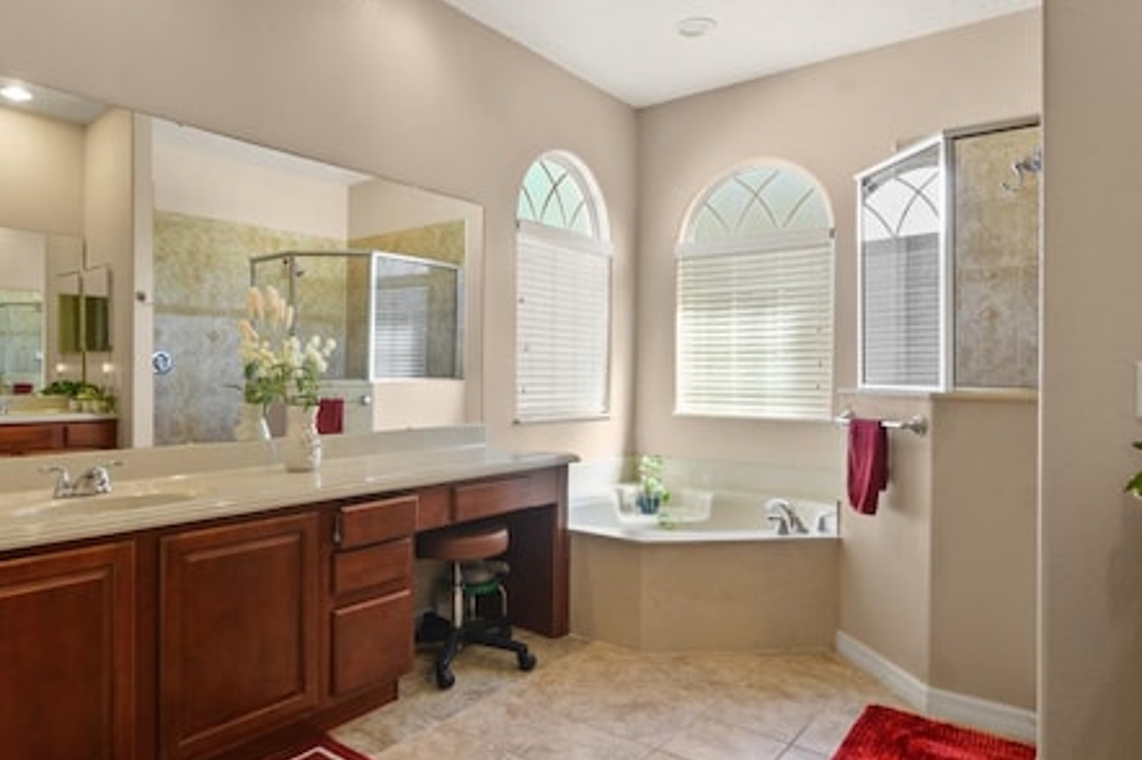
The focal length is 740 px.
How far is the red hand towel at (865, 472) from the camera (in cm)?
287.3
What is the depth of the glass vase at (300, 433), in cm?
264.8
